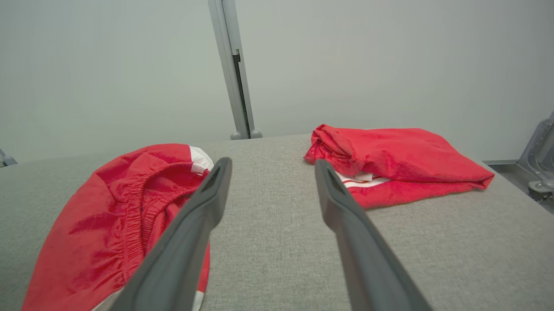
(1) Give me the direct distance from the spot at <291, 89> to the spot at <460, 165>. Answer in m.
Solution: I get 0.47 m.
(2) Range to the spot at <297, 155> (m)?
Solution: Somewhere near 0.36 m.
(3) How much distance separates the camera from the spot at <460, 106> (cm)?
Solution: That's 65 cm.
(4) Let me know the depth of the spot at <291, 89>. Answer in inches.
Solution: 25 in or so.
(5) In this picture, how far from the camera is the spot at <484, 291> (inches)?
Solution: Estimated at 6 in.
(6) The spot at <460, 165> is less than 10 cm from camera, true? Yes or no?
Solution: no
